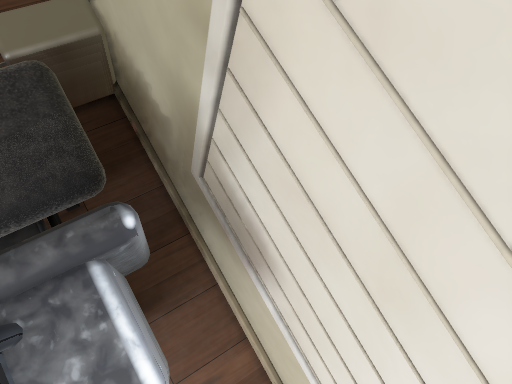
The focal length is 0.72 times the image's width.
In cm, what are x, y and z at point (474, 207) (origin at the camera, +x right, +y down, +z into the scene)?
(17.8, 1.3, 30.2)

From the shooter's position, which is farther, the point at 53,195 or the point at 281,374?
the point at 281,374

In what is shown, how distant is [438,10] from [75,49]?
162.7 centimetres

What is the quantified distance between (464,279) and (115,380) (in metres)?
0.57

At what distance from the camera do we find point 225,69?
0.63 metres

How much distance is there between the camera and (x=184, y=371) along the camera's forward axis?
162.1 cm

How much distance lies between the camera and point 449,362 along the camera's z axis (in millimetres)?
432

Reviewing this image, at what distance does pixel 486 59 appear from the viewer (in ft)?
0.81

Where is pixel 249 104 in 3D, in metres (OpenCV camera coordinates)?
(-0.010, -0.137, 0.582)

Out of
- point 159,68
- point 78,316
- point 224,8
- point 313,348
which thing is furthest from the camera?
point 159,68

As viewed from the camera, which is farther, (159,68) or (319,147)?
(159,68)

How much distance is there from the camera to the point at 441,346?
432 mm

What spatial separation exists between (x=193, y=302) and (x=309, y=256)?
3.944 feet

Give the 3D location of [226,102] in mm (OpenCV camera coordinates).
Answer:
(-53, -161, 668)

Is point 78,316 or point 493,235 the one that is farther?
point 78,316

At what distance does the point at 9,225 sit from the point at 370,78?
1101mm

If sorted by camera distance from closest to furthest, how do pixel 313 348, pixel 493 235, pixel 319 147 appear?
pixel 493 235
pixel 319 147
pixel 313 348

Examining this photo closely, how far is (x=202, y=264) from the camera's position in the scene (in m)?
1.78

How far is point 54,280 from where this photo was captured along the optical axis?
661mm

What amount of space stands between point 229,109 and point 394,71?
15.54 inches

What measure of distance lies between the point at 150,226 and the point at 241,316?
0.60m

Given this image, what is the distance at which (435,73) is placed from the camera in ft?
0.93

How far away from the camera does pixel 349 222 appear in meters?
0.49
